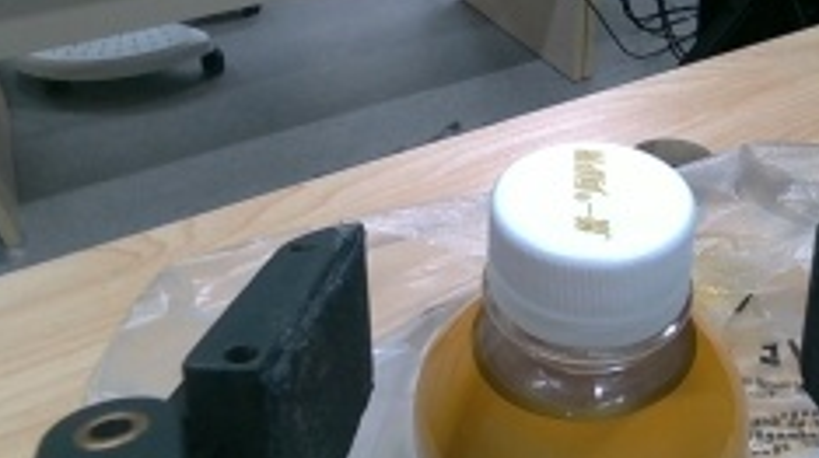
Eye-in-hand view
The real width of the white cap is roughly 2.7 cm.
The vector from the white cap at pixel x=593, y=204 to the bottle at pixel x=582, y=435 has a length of 3.5 cm.
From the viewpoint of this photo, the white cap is 10.7 cm away.
